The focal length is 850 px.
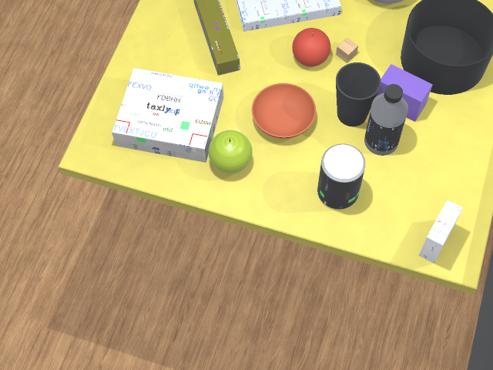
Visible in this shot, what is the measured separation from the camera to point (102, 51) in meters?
2.797

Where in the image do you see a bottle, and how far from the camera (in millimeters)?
(386, 121), 1451 millimeters

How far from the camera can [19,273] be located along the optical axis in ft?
7.984

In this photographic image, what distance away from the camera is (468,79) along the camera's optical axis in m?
1.573

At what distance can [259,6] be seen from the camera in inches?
66.21

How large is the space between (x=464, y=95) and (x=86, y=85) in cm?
146.6

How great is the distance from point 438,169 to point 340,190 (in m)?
0.219

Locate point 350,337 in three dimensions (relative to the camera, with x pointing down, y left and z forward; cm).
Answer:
(41.9, -28.5, 233.7)

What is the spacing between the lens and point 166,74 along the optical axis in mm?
1579

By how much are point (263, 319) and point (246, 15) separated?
0.991m

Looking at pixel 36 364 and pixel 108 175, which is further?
pixel 36 364

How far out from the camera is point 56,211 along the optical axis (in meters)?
2.524

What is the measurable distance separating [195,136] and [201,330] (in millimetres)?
967

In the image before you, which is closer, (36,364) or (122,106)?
(122,106)

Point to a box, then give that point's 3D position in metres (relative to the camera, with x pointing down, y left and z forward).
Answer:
(169,115), at (-0.126, 0.140, 1.537)

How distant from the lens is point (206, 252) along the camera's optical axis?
245.9cm

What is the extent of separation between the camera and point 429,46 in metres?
1.659

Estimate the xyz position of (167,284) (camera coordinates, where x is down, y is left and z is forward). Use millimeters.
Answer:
(282, 225, 2414)

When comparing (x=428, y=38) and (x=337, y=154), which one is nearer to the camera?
(x=337, y=154)
